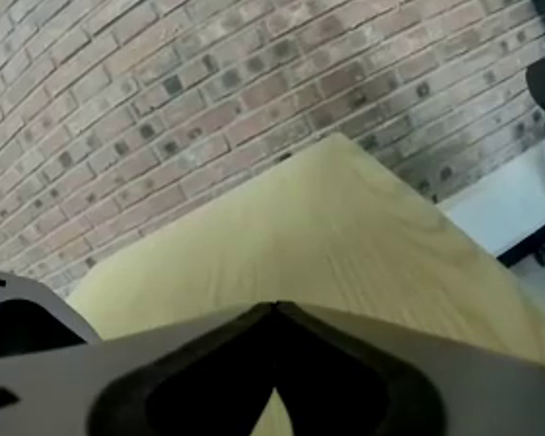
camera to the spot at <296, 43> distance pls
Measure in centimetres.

About 58.1 centimetres from the camera.

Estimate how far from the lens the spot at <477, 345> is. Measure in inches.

Close to 4.8 inches.

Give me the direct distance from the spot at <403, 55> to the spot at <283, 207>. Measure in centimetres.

Estimated: 52.5 centimetres.

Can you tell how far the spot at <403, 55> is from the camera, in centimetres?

59.1 centimetres.

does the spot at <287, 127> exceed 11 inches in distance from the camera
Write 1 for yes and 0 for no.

1

